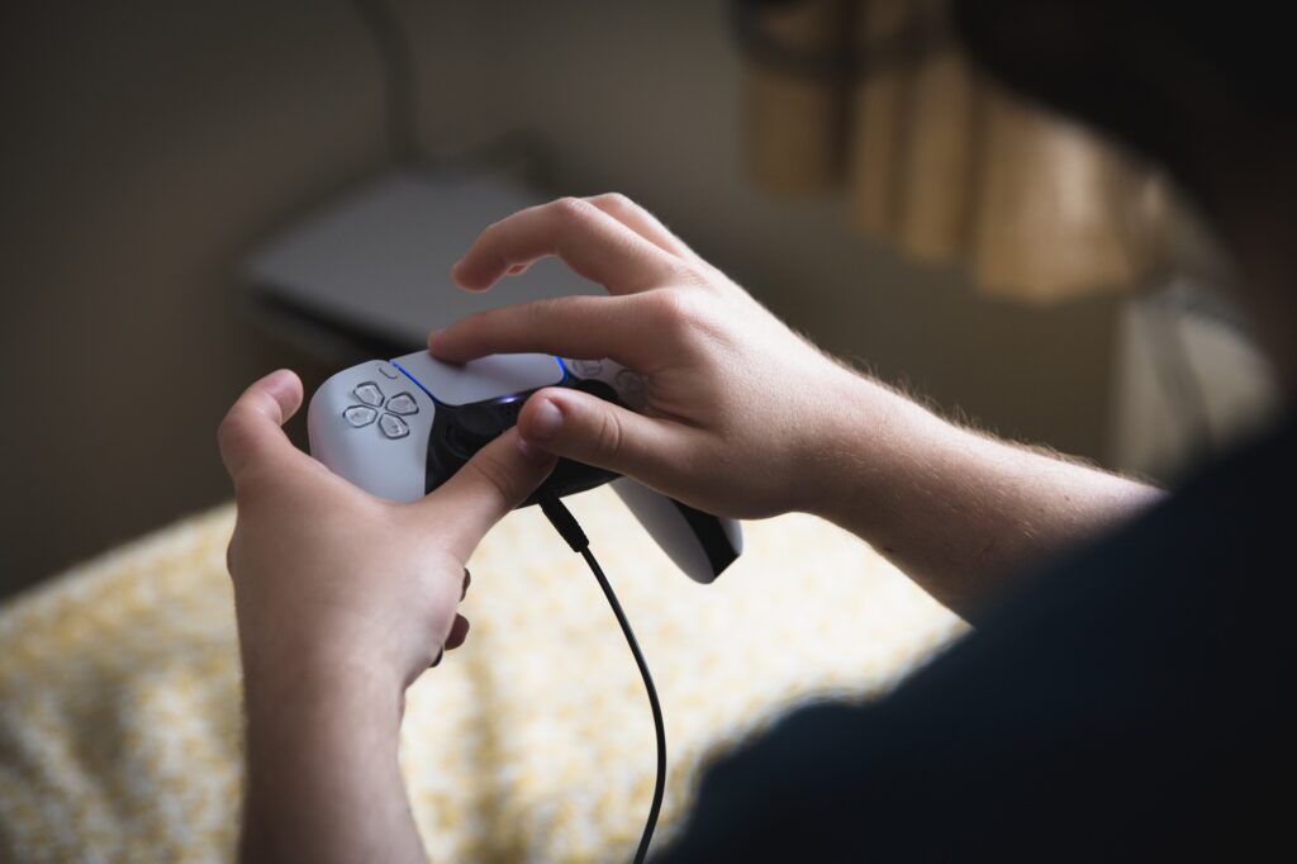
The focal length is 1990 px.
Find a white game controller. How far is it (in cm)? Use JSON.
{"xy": [468, 414], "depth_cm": 65.8}
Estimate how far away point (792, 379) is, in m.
0.66
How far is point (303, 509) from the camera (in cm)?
58.7
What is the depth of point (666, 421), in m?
0.64
